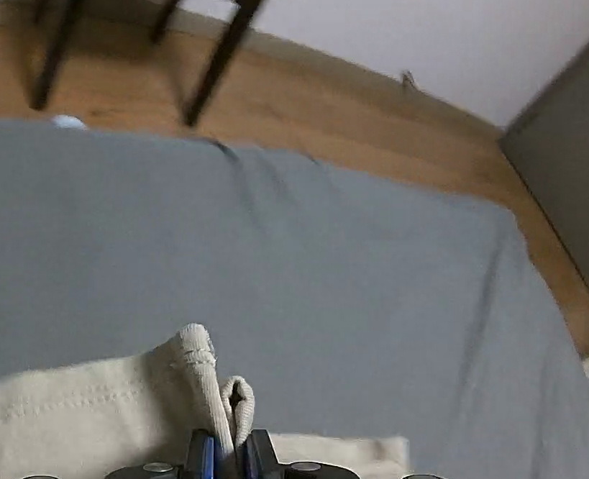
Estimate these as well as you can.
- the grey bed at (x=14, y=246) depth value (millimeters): 273
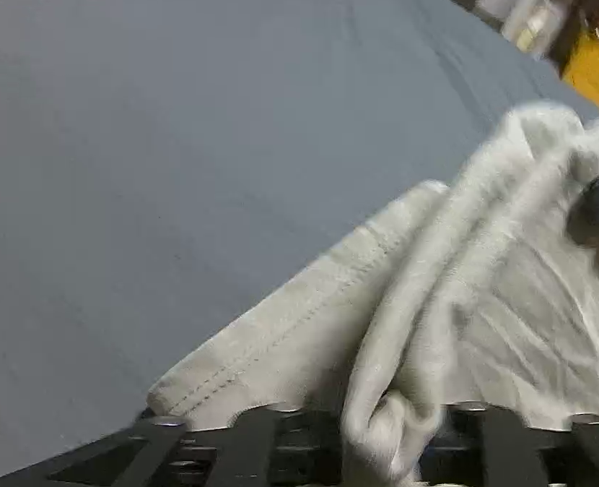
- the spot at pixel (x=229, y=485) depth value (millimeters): 76
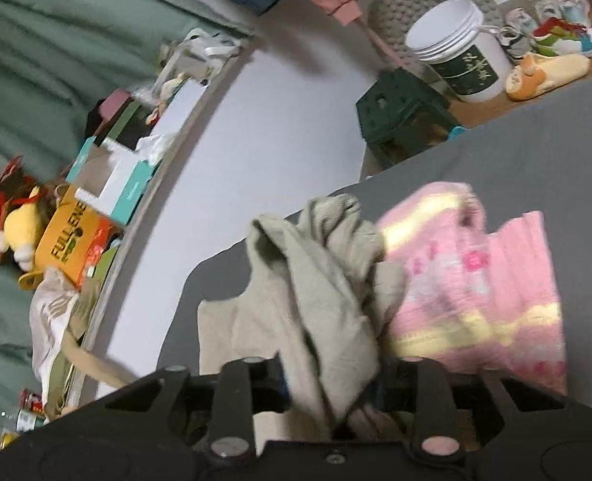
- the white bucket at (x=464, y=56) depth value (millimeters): 880
